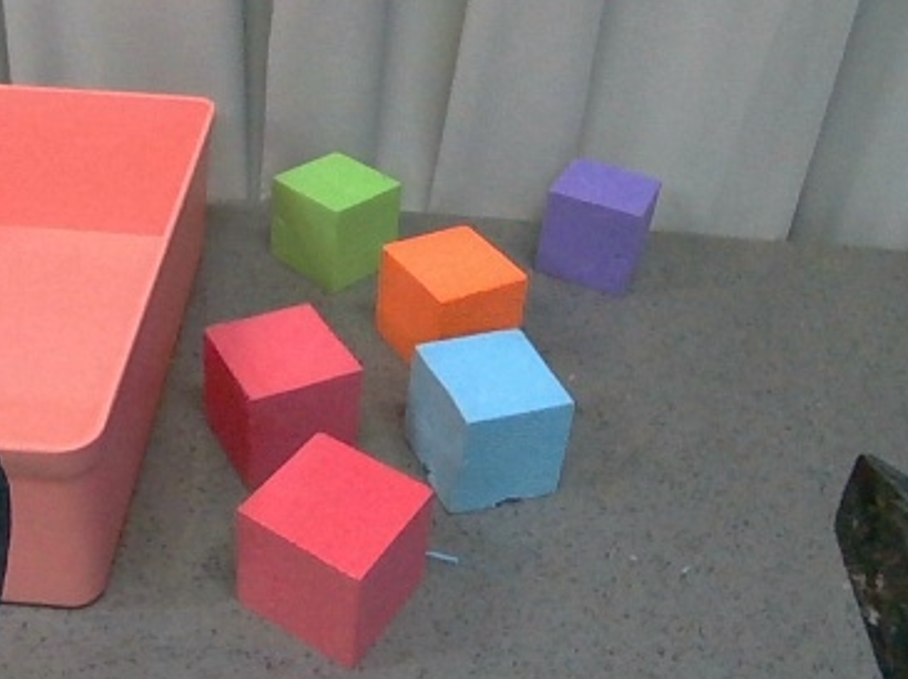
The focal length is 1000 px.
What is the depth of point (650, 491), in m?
0.502
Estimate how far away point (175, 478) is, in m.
0.489
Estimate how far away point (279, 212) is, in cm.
65.0
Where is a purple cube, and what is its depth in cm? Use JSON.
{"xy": [600, 205], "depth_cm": 63.0}
